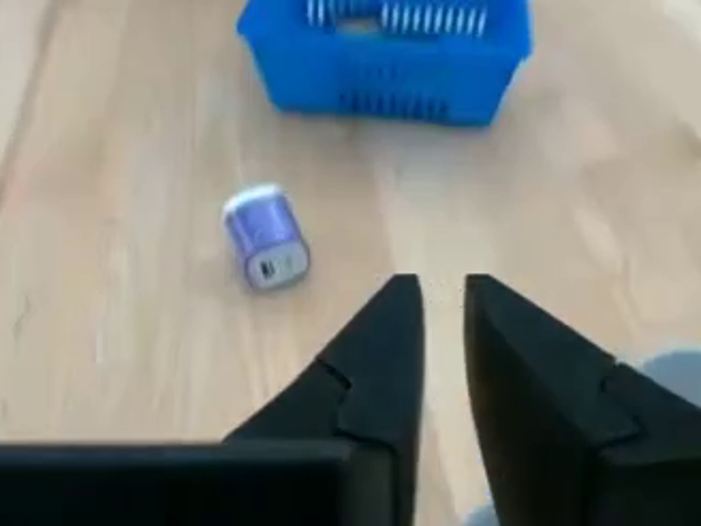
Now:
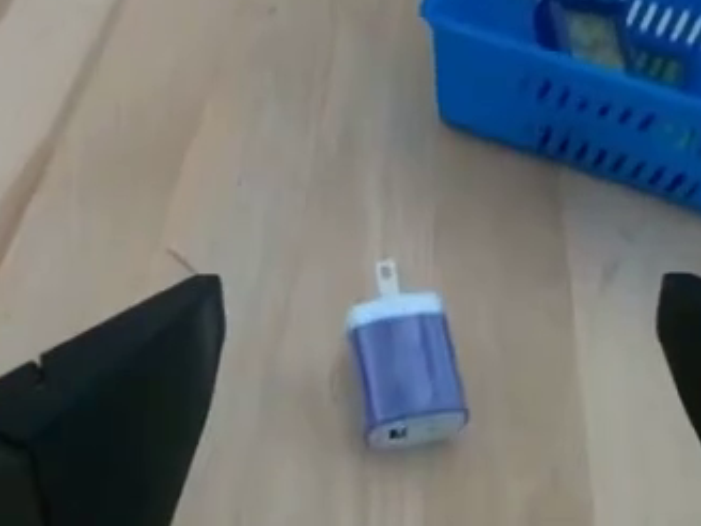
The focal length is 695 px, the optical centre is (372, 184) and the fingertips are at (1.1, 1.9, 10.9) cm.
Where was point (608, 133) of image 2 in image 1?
[377, 83]
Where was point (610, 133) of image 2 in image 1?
[379, 82]
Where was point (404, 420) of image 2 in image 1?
[266, 251]
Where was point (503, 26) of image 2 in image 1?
[297, 30]
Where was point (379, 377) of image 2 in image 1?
[247, 232]
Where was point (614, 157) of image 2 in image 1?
[388, 99]
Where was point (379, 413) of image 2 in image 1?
[250, 250]
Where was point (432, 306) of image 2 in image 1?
[274, 191]
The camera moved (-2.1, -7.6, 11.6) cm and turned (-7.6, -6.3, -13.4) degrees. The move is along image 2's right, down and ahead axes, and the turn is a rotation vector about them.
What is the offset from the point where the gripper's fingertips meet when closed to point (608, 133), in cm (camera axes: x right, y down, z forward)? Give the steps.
In image 1: (377, 83)
Lens distortion: small
With the camera's turn undone = (377, 83) rotated by (7.6, 6.3, 13.4) degrees = (490, -1)
Disparity in y = -1 - 133 = -134 px
Pixels from centre = -1 - 184 = -185 px
Depth = (focal length * move down - pixels from centre * move ahead) / disparity = (695 * (-7.6) - (-185) * 11.6) / (-134) = (-5282 - (-2146)) / (-134) = -3136 / (-134) = 23.4 cm
Right of the camera = (x - centre x) * depth / focal length = (608 - 372) * 23.4 / 695 = 7.9 cm
Down from the camera = (y - centre y) * depth / focal length = (133 - 184) * 23.4 / 695 = -1.7 cm
From the fingertips = (right, down, depth) - fingertips = (7.9, -1.7, 23.4) - (1.1, 1.9, 10.9) = (6.8, -3.6, 12.5) cm
Between the fingers? no
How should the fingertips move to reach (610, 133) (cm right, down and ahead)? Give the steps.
In image 1: (379, 82)
Lens distortion: small
With the camera's turn undone = (379, 82) rotated by (7.6, 6.3, 13.4) degrees = (492, -2)
Disparity in y = -2 - 133 = -135 px
Pixels from centre = -2 - 184 = -186 px
Depth = (focal length * move down - pixels from centre * move ahead) / disparity = (695 * (-7.6) - (-186) * 11.6) / (-135) = (-5282 - (-2157.6)) / (-135) = -3124.4 / (-135) = 23.1 cm
Right of the camera = (x - centre x) * depth / focal length = (610 - 372) * 23.1 / 695 = 7.9 cm
Down from the camera = (y - centre y) * depth / focal length = (133 - 184) * 23.1 / 695 = -1.7 cm
From the fingertips = (right, down, depth) - fingertips = (7.9, -1.7, 23.1) - (1.1, 1.9, 10.9) = (6.8, -3.6, 12.2) cm
Between the fingers? no
